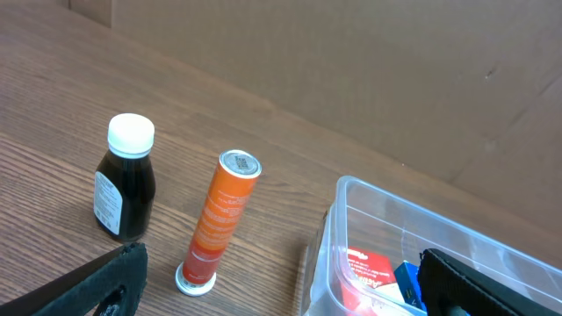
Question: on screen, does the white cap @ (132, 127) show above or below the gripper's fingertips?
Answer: The white cap @ (132, 127) appears above the gripper's fingertips in the image.

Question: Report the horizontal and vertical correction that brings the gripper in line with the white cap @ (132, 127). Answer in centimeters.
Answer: The alignment correction needed for the white cap @ (132, 127) in the tool frame is 10.8cm to the left and 0.2cm up.

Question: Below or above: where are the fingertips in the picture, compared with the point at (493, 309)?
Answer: In the picture, the fingertips are above the point at (493, 309).

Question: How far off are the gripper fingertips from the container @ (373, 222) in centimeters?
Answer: The distance from the fingertips to the container @ (373, 222) is 22.0cm.

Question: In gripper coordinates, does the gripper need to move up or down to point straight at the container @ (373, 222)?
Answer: In gripper coordinates, pointing straight at the container @ (373, 222) requires the gripper to move down.

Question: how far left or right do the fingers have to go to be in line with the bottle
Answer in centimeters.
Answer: The left/right displacement of the bottle relative to the tool tip is 11.8cm to the left.

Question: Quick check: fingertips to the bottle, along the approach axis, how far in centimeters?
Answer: The along-axis distance from the fingertips to the bottle works out to 11.3cm.

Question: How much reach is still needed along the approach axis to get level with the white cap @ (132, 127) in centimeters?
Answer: The fingertips would draw level with the white cap @ (132, 127) after a forward move of 12.2cm.

